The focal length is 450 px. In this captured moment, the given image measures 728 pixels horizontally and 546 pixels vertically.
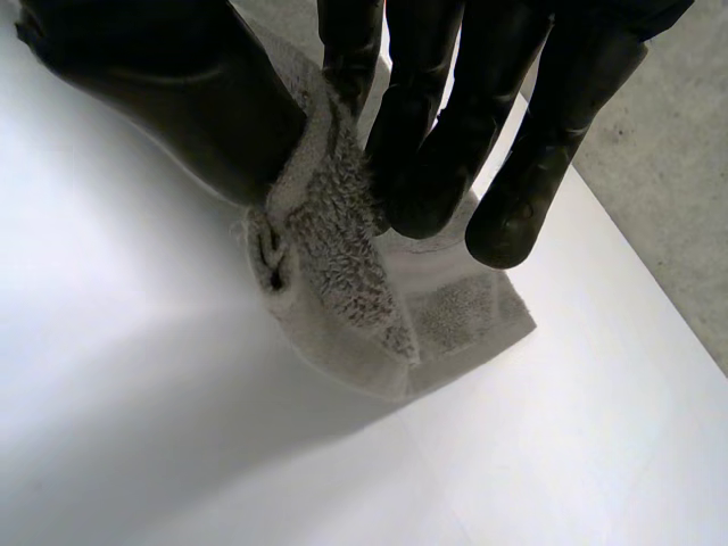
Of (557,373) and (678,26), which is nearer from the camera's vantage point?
(557,373)

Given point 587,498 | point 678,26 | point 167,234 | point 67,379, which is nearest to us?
point 67,379

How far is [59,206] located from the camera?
0.24 metres

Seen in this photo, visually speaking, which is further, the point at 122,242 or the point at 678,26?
the point at 678,26

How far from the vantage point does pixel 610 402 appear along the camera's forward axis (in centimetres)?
42.4

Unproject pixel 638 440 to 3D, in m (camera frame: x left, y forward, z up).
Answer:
(-0.264, 0.420, -0.163)

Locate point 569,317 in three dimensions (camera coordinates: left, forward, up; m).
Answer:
(-0.217, 0.462, -0.050)

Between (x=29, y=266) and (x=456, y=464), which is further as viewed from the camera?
(x=456, y=464)

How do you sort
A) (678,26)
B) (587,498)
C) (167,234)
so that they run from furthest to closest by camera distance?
1. (678,26)
2. (587,498)
3. (167,234)

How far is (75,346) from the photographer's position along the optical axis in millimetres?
215

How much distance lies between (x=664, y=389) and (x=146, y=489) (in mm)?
532

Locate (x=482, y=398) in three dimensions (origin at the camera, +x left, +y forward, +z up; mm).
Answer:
(-92, 336, -97)

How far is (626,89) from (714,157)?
0.14m

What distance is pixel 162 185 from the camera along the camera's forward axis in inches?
11.12

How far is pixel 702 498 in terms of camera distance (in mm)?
437

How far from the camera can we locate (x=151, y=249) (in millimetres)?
258

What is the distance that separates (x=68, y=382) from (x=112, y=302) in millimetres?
45

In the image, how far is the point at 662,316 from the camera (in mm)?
597

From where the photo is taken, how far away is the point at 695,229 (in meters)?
0.60

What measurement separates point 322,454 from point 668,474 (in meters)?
0.37

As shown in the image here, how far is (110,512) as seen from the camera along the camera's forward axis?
0.19 metres

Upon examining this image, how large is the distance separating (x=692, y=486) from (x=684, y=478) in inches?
0.50

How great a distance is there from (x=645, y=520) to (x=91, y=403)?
1.398 ft
